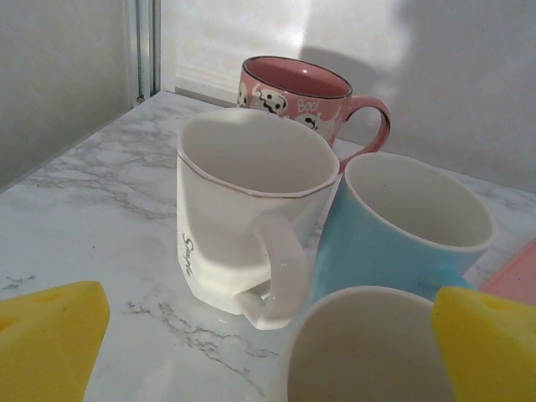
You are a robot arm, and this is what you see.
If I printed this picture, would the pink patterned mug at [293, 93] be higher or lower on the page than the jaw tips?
Higher.
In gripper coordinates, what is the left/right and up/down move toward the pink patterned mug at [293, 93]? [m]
Right: 0.014 metres; up: 0.027 metres.
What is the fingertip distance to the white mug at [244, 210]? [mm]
54 millimetres.
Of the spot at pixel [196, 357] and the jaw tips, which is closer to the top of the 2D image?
The jaw tips.
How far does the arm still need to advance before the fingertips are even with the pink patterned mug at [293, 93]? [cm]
15.5 centimetres.
